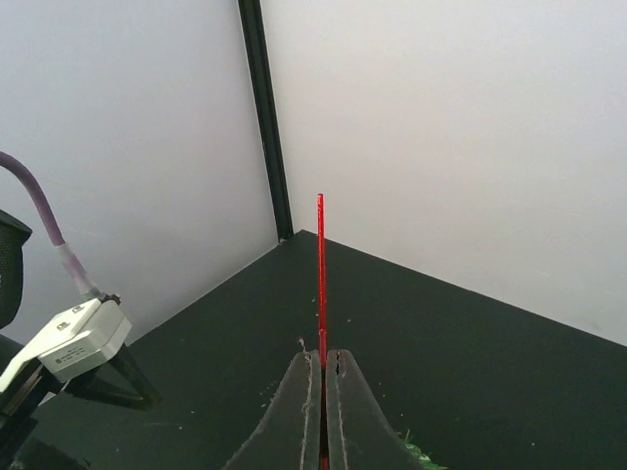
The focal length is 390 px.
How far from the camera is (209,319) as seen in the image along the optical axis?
71.3 centimetres

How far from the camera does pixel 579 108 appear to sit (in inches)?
19.20

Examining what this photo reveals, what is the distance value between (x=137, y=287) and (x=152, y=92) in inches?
13.54

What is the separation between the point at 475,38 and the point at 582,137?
0.191 m

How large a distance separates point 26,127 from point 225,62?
35.3 centimetres

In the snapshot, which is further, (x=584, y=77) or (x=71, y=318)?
(x=584, y=77)

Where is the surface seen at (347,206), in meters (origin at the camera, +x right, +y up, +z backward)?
(0.071, 0.058, -0.817)

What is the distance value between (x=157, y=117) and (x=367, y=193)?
15.88 inches

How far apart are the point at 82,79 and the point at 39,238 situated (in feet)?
0.790

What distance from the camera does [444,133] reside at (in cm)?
61.4

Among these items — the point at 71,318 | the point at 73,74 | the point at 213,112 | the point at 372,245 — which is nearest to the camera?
the point at 71,318

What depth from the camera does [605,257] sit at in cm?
54.6

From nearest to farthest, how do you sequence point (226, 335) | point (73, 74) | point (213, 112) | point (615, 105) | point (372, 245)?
point (615, 105), point (73, 74), point (226, 335), point (213, 112), point (372, 245)

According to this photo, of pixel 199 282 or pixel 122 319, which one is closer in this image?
pixel 122 319

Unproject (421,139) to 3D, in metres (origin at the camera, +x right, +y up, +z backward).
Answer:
(0.177, 0.156, -0.644)

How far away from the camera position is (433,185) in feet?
2.192

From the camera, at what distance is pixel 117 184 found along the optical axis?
25.19 inches

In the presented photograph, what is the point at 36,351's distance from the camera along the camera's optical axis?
0.805 ft

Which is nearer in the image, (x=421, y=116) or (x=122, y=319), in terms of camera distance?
(x=122, y=319)

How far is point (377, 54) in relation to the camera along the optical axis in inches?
24.58

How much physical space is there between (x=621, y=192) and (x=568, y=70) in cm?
17.0

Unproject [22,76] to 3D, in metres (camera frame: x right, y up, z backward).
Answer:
(-0.383, 0.209, -0.509)

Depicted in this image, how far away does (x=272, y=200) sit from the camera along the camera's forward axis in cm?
92.0
